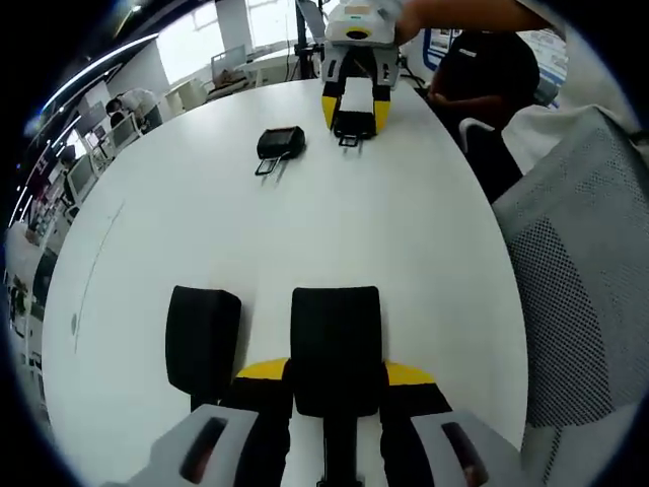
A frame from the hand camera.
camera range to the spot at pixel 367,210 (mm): 179
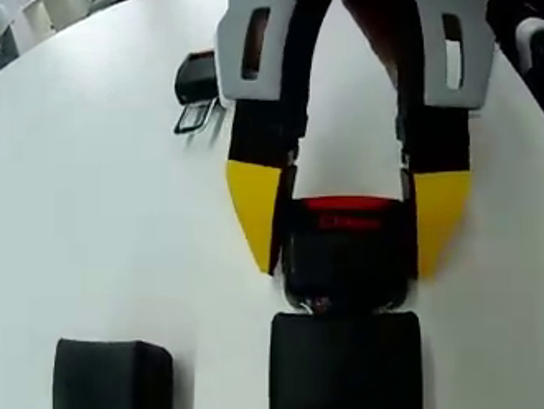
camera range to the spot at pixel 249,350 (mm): 130
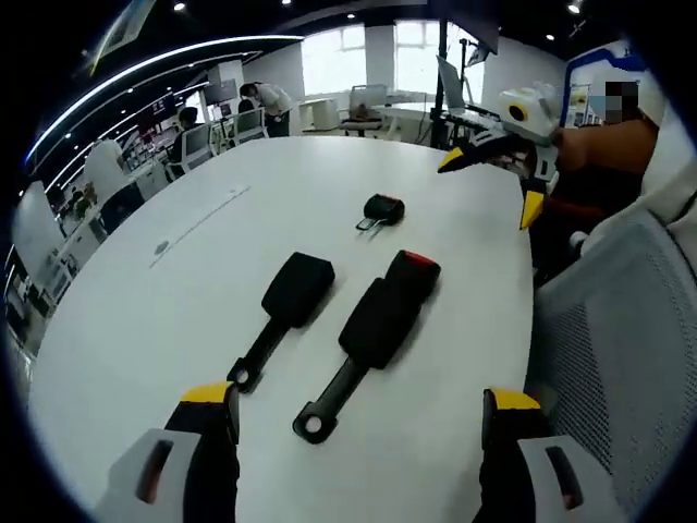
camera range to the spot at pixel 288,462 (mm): 124
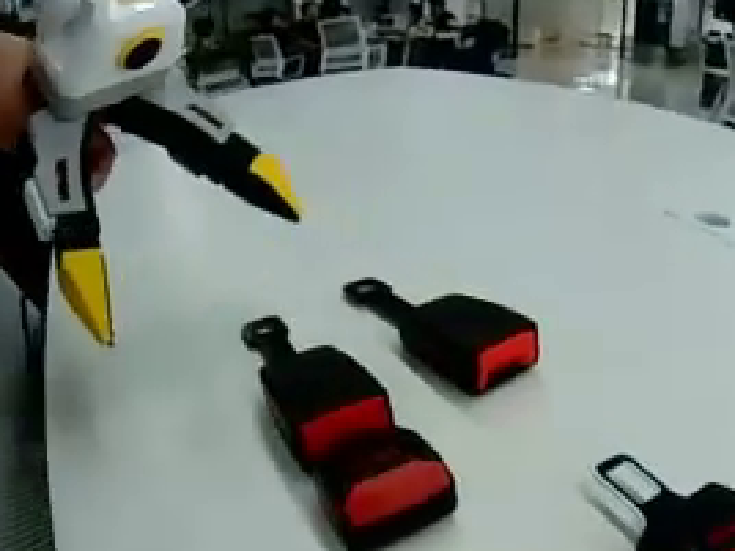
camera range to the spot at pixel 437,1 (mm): 5776
